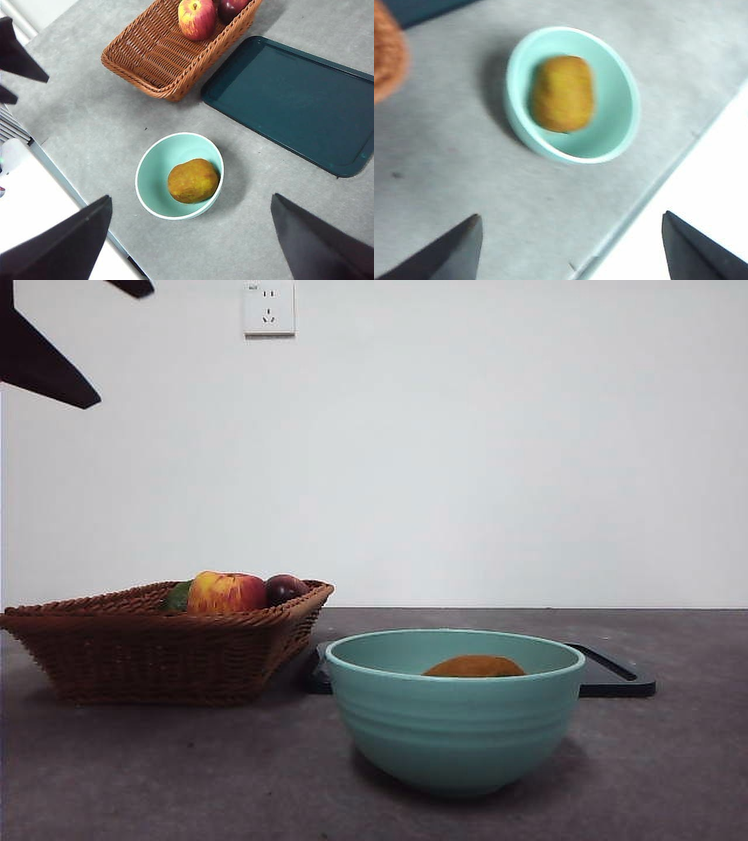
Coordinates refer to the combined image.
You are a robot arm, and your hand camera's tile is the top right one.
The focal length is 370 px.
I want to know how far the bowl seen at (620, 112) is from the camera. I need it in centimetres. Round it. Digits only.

33

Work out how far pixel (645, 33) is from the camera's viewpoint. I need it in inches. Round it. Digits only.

18

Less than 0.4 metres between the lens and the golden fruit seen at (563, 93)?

yes

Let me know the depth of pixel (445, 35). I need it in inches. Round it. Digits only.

13

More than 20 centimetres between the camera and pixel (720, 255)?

no

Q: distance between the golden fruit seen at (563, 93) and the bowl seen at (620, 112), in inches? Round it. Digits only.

2

